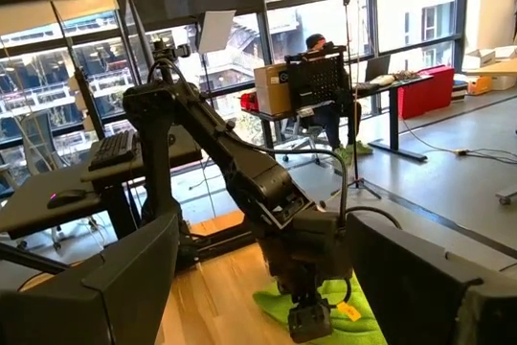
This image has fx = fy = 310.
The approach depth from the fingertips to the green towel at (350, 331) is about 25cm.
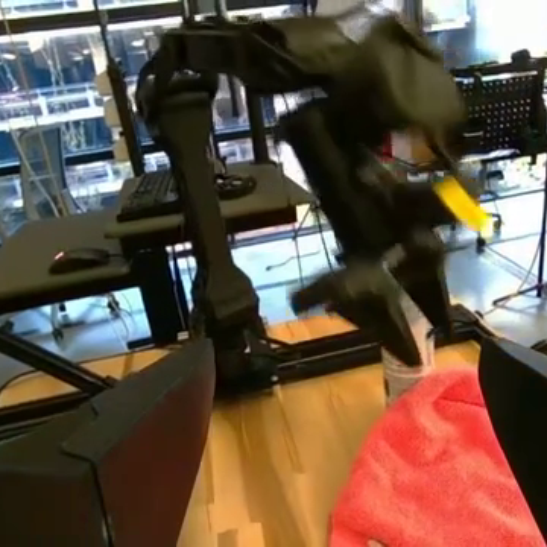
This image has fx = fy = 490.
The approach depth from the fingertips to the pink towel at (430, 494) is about 26cm.
